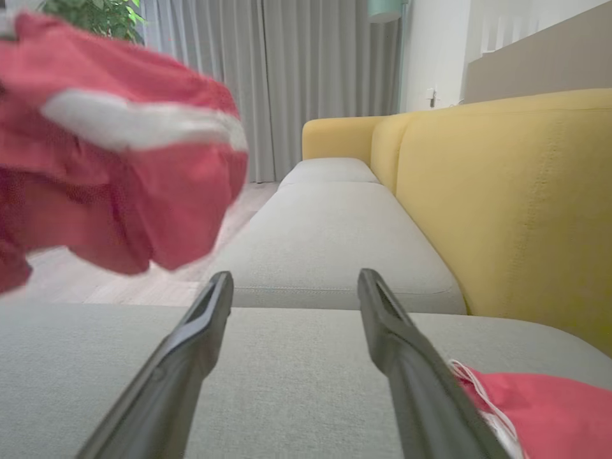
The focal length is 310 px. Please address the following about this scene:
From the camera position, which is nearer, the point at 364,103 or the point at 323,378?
the point at 323,378

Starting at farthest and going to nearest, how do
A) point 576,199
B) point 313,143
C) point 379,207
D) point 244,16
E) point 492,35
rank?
1. point 244,16
2. point 313,143
3. point 492,35
4. point 379,207
5. point 576,199

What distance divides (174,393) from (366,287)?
0.06 metres

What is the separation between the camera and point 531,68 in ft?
3.39

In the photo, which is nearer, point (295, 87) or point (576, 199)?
point (576, 199)

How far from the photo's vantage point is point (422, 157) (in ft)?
3.66

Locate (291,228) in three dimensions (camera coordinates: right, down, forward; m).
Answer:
(-0.040, -0.002, 0.866)

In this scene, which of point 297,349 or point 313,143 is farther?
point 313,143

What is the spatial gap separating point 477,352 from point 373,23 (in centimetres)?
366.5

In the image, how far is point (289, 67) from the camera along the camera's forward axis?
11.371ft

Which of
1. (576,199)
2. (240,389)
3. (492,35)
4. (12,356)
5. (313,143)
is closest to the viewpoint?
(240,389)

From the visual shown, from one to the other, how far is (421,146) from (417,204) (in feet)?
0.67

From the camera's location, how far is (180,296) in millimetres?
1241

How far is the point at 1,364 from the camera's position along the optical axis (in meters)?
0.34

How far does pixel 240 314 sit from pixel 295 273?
20.3cm

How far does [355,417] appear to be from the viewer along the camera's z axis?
0.28 metres

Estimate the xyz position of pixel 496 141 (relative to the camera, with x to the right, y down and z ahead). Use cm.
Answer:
(35.5, -16.3, 61.0)

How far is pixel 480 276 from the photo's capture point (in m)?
0.61

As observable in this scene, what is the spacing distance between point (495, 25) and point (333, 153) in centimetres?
149.7

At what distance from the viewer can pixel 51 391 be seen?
11.91 inches

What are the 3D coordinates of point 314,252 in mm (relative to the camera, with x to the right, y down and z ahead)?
(19, 52, 720)

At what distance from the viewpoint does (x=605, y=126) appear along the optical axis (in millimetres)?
454

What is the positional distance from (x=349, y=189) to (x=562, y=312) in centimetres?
93.7
